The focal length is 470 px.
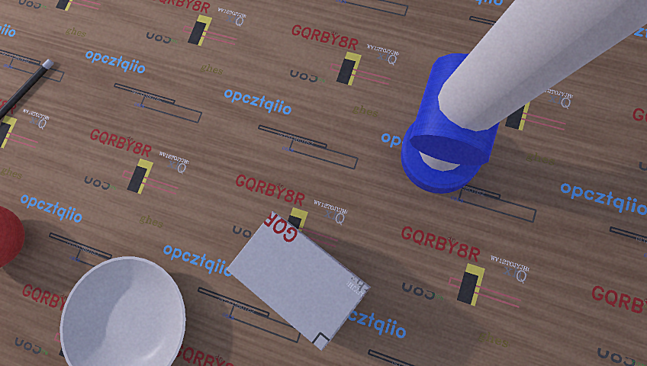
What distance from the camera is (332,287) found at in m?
0.425

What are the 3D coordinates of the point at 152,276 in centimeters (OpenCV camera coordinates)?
(-18.6, 10.2, 51.0)

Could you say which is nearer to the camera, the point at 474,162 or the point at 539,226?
the point at 474,162

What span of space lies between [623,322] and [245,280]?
37.0cm

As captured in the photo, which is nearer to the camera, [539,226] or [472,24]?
[539,226]

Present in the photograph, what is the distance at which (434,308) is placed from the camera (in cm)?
48.2

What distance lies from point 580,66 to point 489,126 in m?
0.107

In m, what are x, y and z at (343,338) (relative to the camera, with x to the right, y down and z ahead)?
(0.021, 0.161, 0.486)

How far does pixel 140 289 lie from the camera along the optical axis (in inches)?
20.44

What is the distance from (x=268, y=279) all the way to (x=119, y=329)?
202 millimetres

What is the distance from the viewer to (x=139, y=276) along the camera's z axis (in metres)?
0.516

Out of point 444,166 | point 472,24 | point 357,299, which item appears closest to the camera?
point 357,299

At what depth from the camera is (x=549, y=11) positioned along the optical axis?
0.204 meters

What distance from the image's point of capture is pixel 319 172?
1.729 ft

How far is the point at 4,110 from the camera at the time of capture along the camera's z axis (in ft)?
1.921

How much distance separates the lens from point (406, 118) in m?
0.528

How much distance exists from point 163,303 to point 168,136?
0.194 meters
